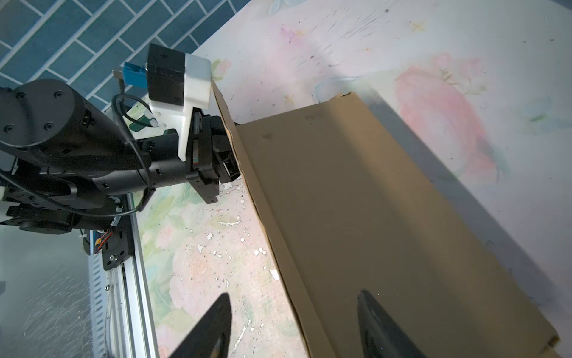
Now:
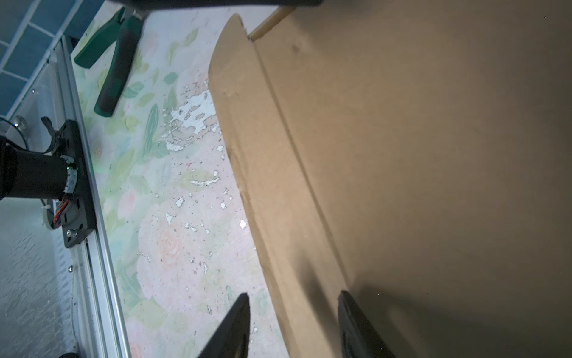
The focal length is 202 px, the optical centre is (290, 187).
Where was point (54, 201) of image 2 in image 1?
[95, 232]
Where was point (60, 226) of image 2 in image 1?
[100, 252]
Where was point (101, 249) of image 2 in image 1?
[137, 271]
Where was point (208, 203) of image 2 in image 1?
[232, 238]
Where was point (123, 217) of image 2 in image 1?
[160, 246]
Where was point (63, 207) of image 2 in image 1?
[108, 236]
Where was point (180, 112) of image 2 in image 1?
hidden
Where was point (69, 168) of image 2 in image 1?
[117, 207]
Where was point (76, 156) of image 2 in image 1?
[121, 197]
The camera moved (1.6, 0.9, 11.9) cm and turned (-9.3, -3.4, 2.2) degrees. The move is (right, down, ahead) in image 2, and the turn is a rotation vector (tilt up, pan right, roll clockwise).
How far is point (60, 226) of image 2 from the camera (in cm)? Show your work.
Same point in image 1: (100, 252)
Lens distortion: small
Corrected for the turn = (100, 252) rotated by (9.3, 3.4, -2.2) degrees = (130, 221)
Disparity in x = 130 - 60 = 70 px
Pixels from centre = 130 - 290 = -160 px
Depth = (focal length * move right - pixels from centre * move ahead) / disparity = (202 * 1.6 - (-160) * 11.9) / 70 = (323.2 - (-1904)) / 70 = 2227.2 / 70 = 31.8 cm
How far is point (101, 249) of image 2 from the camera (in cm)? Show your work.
Same point in image 1: (137, 271)
Lens distortion: small
Corrected for the turn = (137, 271) rotated by (9.3, 3.4, -2.2) degrees = (165, 237)
Disparity in x = 165 - 101 = 64 px
Pixels from centre = 165 - 290 = -125 px
Depth = (focal length * move right - pixels from centre * move ahead) / disparity = (202 * 1.6 - (-125) * 11.9) / 64 = (323.2 - (-1487.5)) / 64 = 1810.7 / 64 = 28.3 cm
